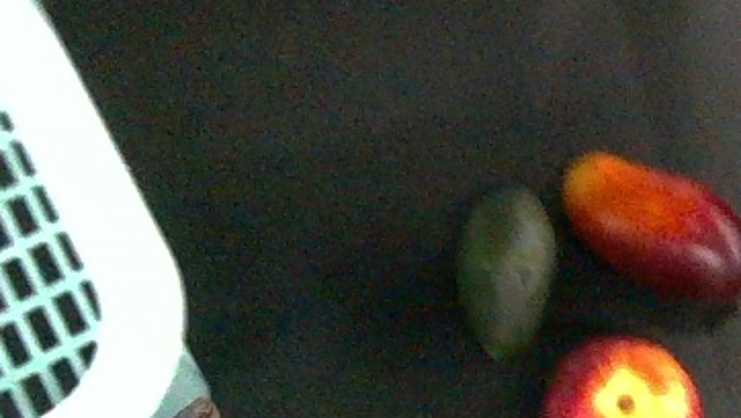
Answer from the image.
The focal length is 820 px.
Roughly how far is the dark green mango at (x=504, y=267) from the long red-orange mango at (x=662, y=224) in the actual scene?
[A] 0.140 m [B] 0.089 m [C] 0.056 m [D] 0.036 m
[B] 0.089 m

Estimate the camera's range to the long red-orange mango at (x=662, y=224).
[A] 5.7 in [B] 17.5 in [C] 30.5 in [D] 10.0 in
[B] 17.5 in

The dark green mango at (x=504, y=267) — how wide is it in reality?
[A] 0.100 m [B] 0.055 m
[B] 0.055 m

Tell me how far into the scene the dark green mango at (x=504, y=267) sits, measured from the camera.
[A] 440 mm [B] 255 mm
[A] 440 mm

